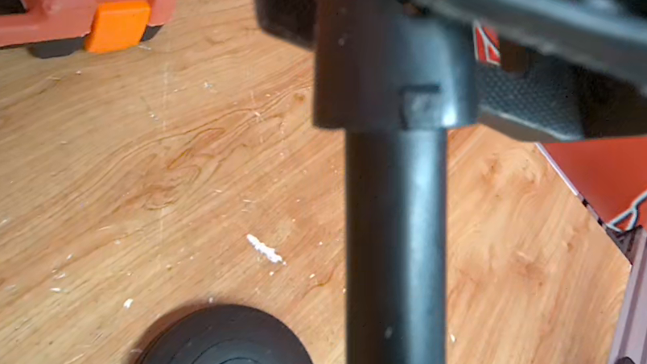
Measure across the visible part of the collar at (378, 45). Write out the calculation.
True span ≈ 2.2 cm
Edges: (316, 44), (473, 49)
Apparent span = √((473 - 316)² + (49 - 44)²) = 157 px
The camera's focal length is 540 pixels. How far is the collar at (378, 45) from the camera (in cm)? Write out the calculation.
Depth = focal length · true span / apparent span = 540 · 2.2 / 157 = 7.6 cm
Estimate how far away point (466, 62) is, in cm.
7.6
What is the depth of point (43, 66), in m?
0.346
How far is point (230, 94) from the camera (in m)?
0.423
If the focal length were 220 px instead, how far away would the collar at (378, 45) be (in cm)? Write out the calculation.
Depth = focal length · true span / apparent span = 220 · 2.2 / 157 = 3.1 cm
